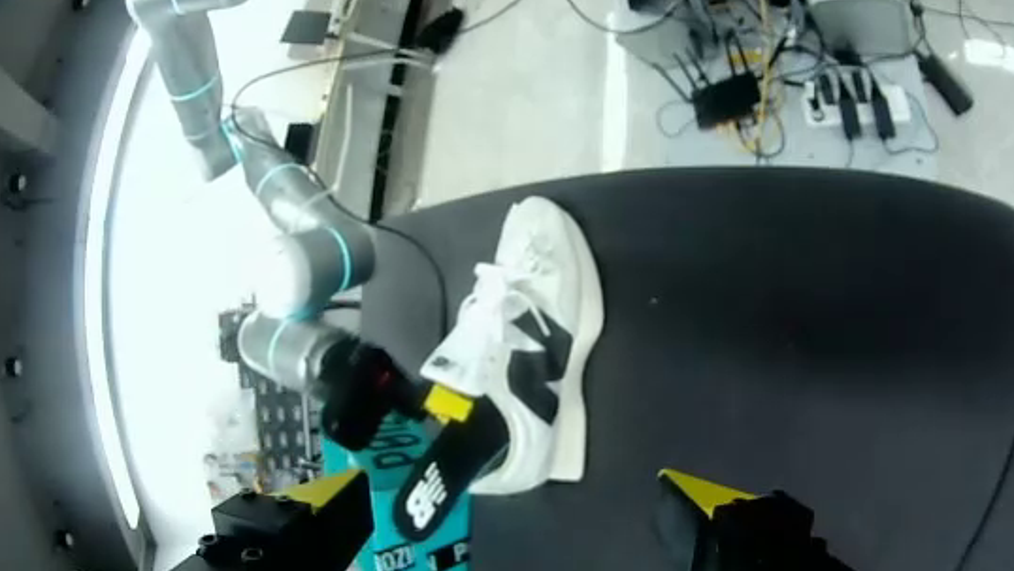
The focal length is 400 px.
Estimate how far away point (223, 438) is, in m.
2.62
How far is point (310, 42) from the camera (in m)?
2.12
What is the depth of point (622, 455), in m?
0.34
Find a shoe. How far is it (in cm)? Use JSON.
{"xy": [519, 345], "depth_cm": 34.5}
